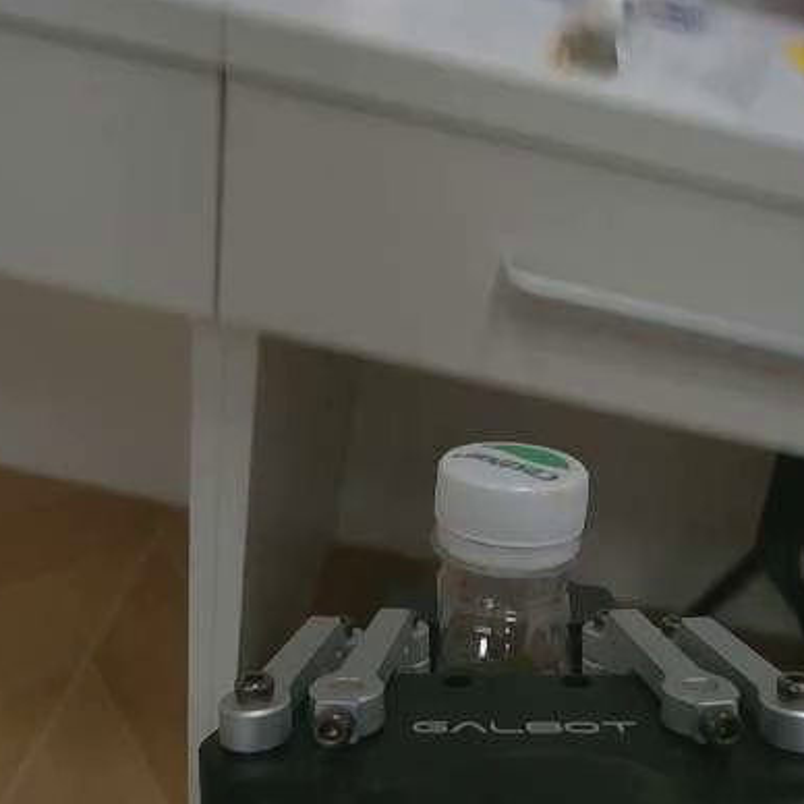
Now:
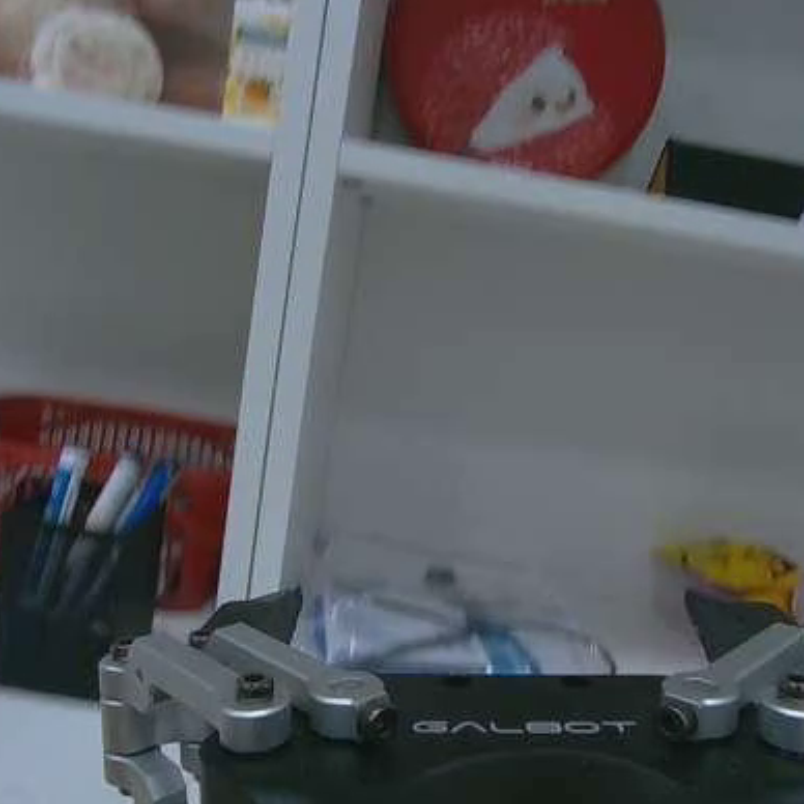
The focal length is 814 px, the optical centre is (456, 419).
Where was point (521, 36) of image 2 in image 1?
out of view
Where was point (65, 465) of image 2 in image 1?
out of view
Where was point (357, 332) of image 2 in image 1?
out of view
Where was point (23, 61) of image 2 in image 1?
out of view
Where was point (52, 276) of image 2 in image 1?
out of view
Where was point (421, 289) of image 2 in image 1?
out of view
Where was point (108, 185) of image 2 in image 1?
out of view
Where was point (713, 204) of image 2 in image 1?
out of view
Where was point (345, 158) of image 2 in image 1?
out of view
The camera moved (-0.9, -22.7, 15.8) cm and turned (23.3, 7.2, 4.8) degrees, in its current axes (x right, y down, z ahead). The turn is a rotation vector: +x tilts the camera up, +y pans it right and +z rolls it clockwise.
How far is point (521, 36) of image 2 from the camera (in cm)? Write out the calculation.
In image 1: out of view, so can't triangulate
Estimated depth ≈ 61.7 cm
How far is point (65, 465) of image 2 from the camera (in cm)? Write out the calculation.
In image 1: out of view, so can't triangulate
Estimated depth ≈ 50.9 cm
